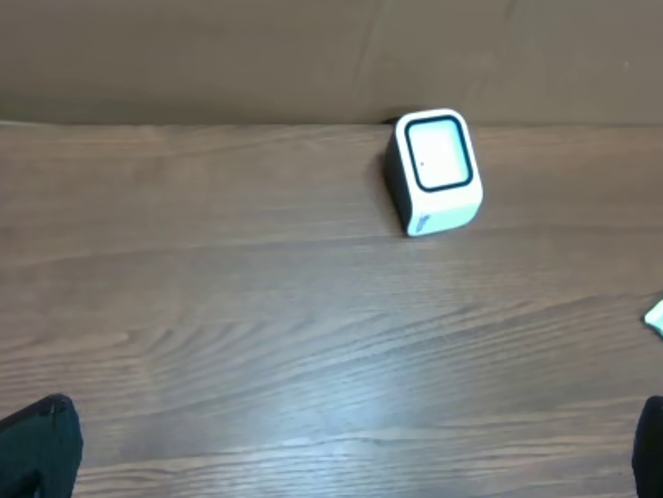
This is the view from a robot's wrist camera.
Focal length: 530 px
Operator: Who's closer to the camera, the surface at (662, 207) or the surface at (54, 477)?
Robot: surface at (54, 477)
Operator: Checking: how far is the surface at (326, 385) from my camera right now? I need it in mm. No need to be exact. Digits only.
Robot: 545
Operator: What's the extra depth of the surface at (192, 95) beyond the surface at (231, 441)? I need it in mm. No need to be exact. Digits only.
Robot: 117
